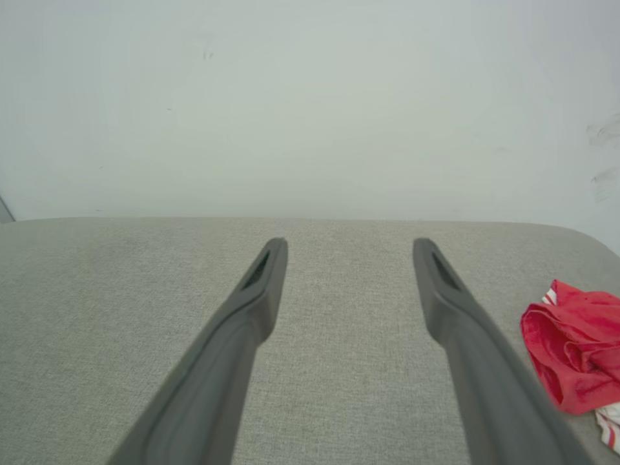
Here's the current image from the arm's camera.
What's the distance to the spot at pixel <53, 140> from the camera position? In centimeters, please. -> ~74.9 cm
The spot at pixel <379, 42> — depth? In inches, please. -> ~20.4 in
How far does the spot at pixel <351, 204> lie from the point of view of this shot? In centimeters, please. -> ~68.1 cm
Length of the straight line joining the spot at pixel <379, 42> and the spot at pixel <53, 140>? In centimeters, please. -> ~73.7 cm
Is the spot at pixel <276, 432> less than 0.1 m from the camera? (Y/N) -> N
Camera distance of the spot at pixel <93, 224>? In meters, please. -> ~0.596 m
